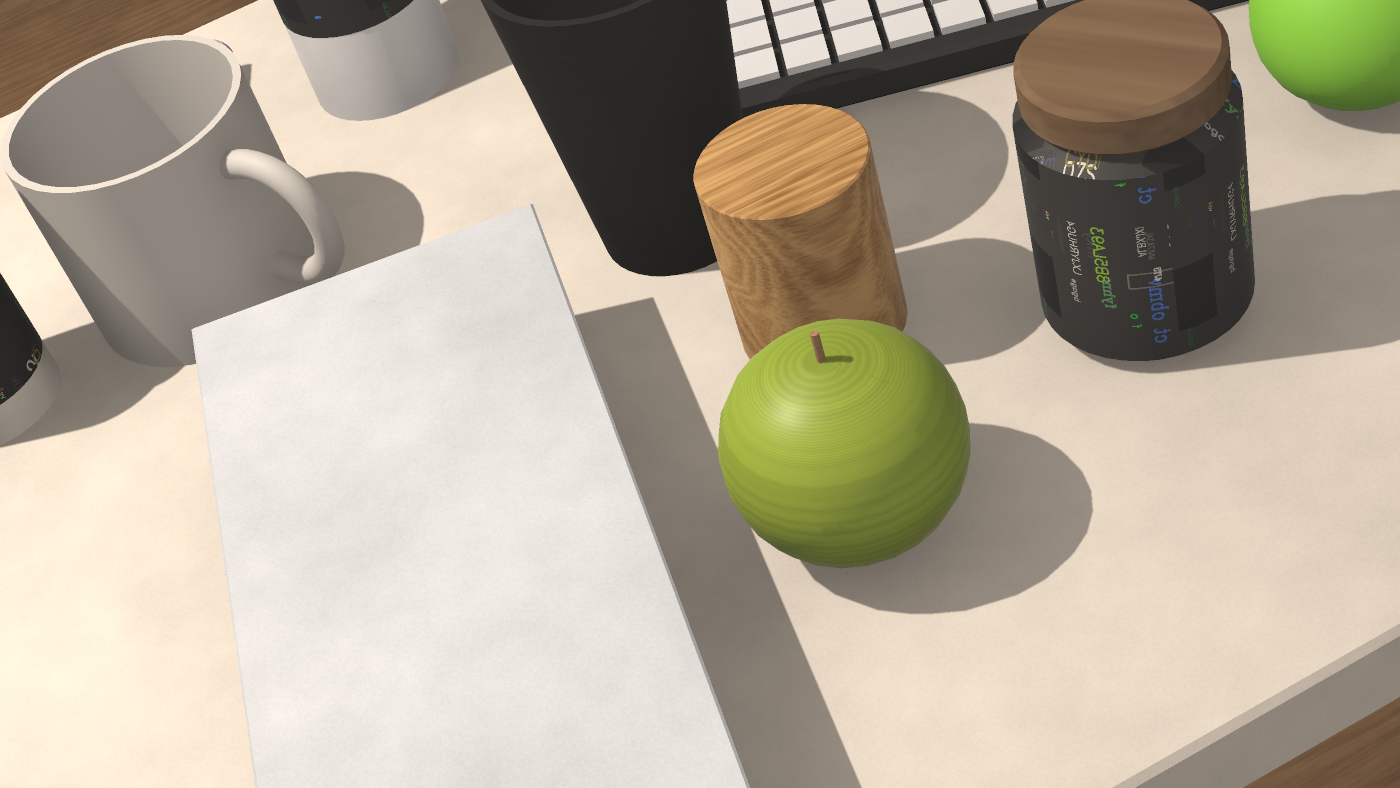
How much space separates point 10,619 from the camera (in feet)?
2.14

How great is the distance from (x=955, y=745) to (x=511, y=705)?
0.12 m

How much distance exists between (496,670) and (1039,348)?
20.8cm

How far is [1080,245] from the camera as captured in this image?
585 millimetres

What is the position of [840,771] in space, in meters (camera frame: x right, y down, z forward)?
(0.037, 0.099, 0.537)

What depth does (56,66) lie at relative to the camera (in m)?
2.28

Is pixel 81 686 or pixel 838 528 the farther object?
pixel 81 686

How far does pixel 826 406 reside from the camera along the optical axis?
54.4 cm

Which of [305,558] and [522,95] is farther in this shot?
[522,95]

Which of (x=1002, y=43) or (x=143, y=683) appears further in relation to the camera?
(x=1002, y=43)

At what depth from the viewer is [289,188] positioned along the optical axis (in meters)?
0.68

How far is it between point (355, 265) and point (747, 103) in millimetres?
153

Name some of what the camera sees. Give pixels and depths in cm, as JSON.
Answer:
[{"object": "jar", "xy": [1135, 176], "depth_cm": 56.0}]

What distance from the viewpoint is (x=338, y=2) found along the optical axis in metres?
0.77

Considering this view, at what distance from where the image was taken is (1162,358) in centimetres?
60.6

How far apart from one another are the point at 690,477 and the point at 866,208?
0.10 meters

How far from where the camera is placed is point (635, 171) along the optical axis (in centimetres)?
65.9

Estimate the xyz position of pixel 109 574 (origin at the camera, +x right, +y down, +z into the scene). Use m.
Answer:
(-0.189, 0.058, 0.657)
